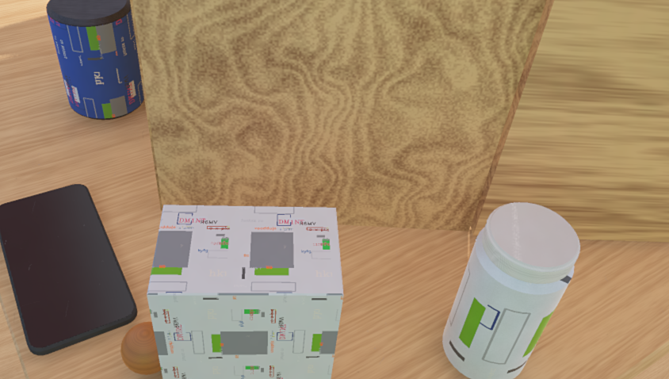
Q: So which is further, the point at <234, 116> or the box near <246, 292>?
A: point at <234, 116>
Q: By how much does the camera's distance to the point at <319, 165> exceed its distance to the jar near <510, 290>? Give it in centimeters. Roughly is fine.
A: 13
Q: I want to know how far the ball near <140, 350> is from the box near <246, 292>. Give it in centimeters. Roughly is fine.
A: 15
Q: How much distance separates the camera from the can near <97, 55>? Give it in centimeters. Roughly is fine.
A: 58
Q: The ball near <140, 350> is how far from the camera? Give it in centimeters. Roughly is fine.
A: 42
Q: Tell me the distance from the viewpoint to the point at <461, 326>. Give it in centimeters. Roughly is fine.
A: 43
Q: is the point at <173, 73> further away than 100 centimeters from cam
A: no
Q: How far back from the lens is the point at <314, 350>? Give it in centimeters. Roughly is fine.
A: 34
